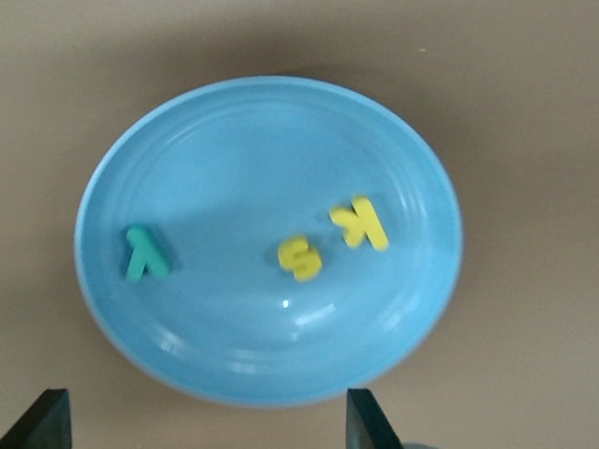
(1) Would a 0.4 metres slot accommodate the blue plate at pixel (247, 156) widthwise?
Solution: Yes.
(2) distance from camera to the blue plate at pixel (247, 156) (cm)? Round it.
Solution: Roughly 24 centimetres.
